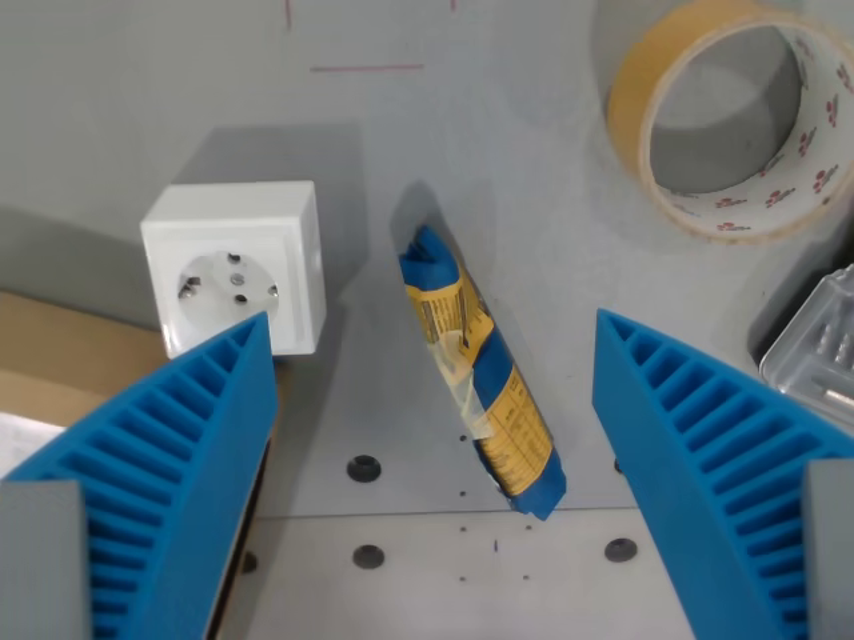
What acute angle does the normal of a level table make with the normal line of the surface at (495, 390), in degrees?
49 deg
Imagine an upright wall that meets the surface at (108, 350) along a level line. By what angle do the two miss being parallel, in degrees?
0 deg
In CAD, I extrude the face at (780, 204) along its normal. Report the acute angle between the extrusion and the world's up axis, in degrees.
88 deg
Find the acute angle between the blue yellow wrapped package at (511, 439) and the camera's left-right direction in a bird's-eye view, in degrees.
65 deg
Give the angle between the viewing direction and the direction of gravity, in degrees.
27 deg
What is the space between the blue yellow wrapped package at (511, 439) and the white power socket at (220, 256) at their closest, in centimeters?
3.4 cm
